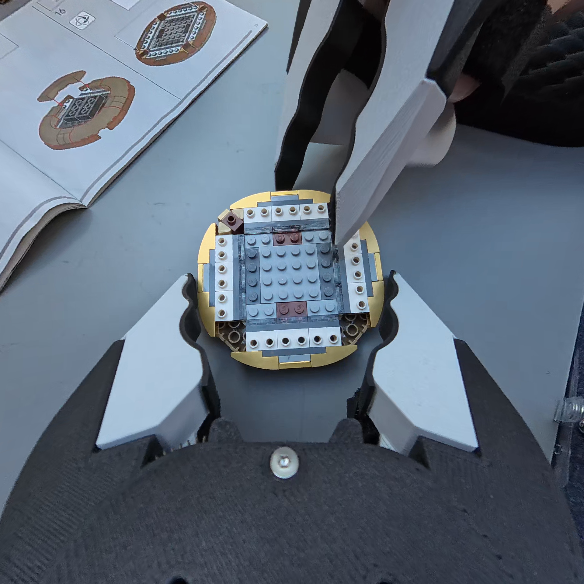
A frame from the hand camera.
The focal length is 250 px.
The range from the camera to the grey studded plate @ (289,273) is 13.2 cm.
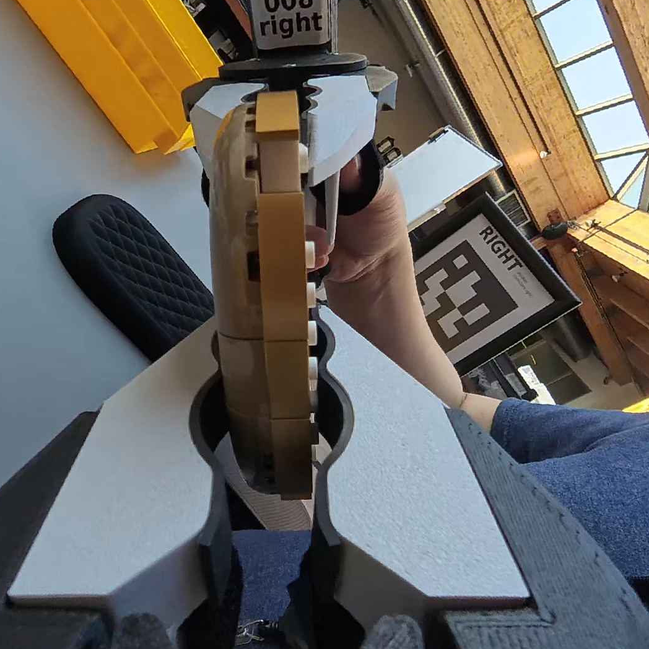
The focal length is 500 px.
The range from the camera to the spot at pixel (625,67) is 430.2 cm.
